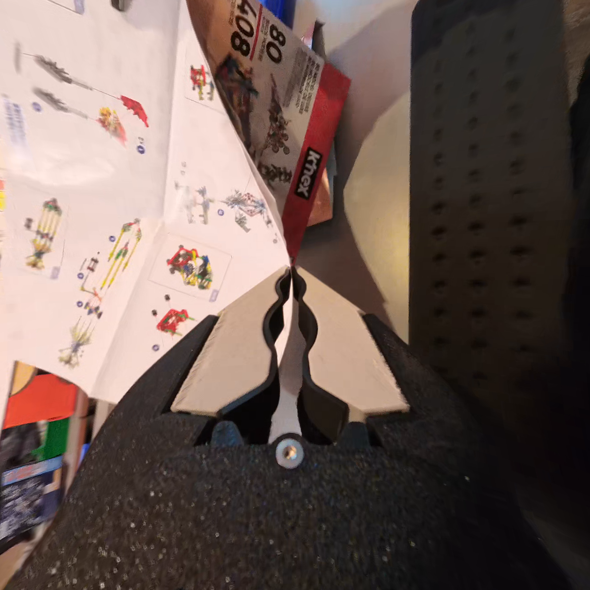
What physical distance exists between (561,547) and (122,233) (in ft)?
1.230

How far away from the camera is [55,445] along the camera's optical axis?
142.3 cm

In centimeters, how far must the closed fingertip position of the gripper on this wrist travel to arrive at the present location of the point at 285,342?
4.8

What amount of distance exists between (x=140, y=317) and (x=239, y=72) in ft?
0.715

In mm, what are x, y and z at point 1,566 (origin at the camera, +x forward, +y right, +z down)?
(1251, -1483, 1372)

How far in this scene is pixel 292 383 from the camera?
0.278 meters

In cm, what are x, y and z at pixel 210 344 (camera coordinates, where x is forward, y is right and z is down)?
(8.2, -2.8, 1.7)

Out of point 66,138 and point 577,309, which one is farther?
point 66,138

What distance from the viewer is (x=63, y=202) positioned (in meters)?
0.219

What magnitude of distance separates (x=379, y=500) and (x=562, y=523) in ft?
0.621

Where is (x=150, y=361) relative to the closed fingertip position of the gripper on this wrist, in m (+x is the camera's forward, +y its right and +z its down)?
(0.080, -0.135, 0.077)

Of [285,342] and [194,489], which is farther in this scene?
[285,342]

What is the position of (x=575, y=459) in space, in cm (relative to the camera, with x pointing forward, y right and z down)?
(14.0, 15.9, 9.3)

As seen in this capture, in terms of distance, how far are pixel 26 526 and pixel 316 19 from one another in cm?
238.4

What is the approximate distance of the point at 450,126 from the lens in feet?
0.662

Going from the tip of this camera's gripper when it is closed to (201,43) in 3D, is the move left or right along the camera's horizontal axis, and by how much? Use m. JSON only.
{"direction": "left", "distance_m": 0.067}

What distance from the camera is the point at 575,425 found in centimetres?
14.2

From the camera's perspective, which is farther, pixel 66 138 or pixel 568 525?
pixel 66 138

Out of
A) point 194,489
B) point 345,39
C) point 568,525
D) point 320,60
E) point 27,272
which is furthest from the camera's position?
point 345,39

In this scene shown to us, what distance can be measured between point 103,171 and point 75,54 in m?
0.078

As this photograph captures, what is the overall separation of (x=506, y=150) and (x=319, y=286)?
18.5cm

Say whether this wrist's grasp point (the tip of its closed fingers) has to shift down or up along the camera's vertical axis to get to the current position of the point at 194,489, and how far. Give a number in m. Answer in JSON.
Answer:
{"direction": "down", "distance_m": 0.052}

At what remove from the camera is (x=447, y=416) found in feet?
0.202

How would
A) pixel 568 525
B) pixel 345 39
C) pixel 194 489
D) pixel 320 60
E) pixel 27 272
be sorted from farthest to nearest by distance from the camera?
1. pixel 345 39
2. pixel 27 272
3. pixel 320 60
4. pixel 568 525
5. pixel 194 489

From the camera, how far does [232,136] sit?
0.184 meters

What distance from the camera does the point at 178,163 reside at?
0.683 feet

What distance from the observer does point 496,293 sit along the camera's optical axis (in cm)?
17.0
